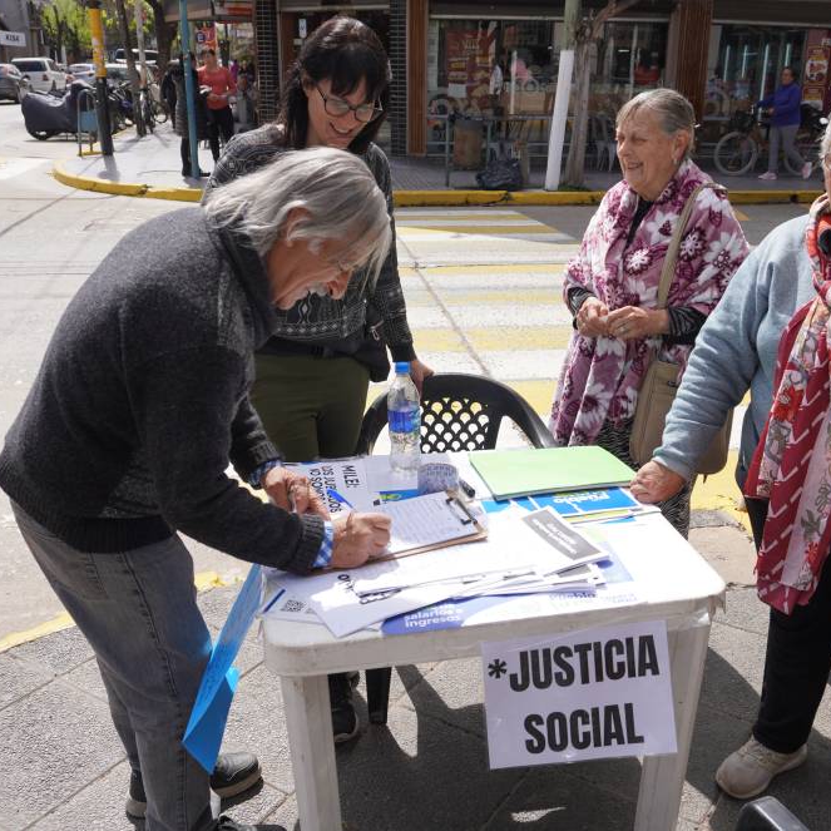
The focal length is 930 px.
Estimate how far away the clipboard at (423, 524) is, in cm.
233.8
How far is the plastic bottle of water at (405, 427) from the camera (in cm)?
284.6
